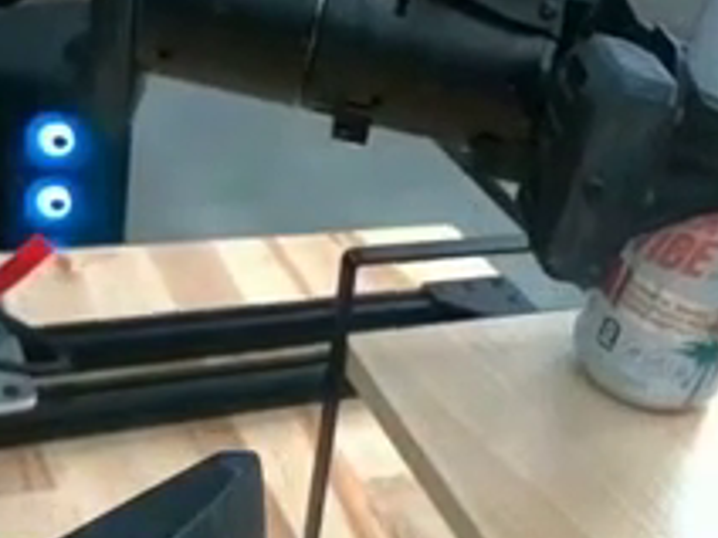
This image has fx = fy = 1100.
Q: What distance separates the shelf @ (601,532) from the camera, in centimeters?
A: I'd say 31.9 centimeters.
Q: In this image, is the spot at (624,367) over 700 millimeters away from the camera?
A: no
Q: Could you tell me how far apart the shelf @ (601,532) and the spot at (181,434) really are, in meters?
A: Just about 0.304 meters.
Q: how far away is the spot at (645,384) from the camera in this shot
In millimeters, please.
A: It's roughly 368 millimeters from the lens.
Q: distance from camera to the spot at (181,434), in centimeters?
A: The spot at (181,434) sits about 57.7 centimeters away.
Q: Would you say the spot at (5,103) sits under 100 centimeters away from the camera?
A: no
